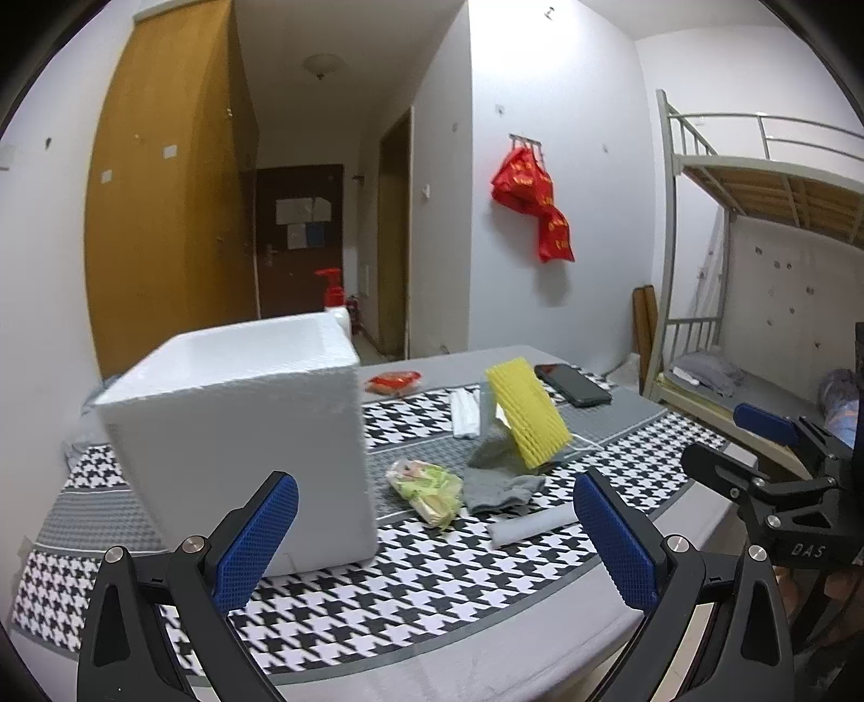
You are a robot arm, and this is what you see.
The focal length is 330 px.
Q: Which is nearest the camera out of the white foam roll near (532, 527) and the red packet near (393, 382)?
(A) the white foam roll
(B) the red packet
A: (A)
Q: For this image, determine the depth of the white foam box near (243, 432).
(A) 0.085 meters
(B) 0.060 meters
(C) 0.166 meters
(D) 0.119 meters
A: (C)
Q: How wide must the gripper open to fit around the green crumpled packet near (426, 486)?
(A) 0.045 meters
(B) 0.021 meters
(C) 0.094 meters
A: (A)
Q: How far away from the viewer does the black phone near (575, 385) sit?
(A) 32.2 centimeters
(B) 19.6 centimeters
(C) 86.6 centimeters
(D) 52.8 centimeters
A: (D)
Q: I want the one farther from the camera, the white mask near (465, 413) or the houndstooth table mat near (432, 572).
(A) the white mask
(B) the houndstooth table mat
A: (A)
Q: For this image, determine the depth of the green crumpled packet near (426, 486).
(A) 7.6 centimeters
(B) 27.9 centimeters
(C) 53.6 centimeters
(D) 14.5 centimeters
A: (B)
